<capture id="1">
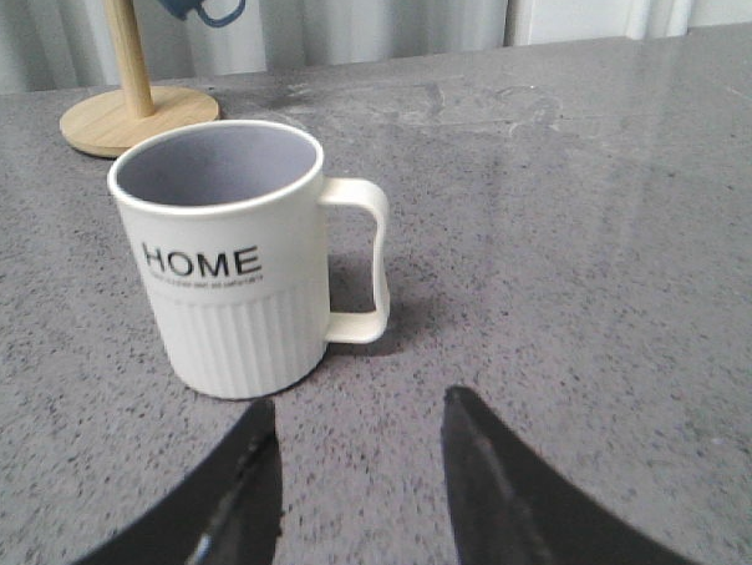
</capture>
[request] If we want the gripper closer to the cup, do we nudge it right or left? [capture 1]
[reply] left
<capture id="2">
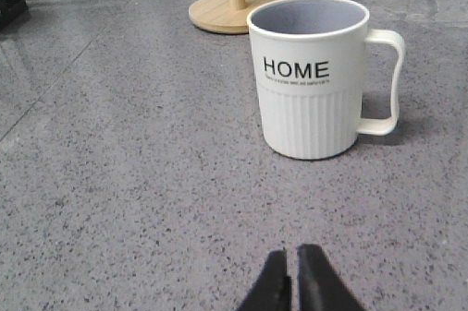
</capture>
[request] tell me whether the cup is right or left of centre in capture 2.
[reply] right
